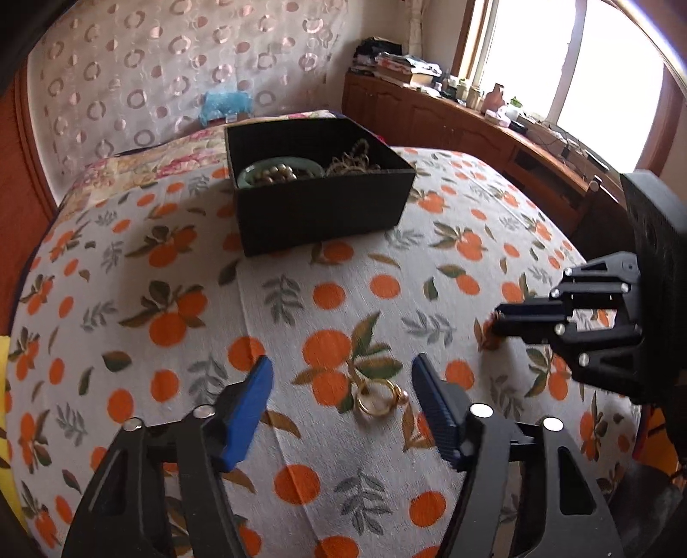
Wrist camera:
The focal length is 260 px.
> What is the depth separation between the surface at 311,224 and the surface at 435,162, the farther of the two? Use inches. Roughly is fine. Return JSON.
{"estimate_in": 6}
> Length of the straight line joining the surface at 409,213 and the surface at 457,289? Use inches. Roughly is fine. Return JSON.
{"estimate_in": 4}
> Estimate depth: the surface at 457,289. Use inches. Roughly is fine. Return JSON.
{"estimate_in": 7}
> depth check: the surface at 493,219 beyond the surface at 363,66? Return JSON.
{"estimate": false}
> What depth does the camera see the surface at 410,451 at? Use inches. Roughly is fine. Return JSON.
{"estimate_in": 5}
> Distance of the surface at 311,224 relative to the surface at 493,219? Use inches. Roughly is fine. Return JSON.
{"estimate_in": 9}
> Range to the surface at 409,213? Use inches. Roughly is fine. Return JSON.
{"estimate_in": 9}
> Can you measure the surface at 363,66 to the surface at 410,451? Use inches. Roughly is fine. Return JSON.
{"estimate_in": 91}
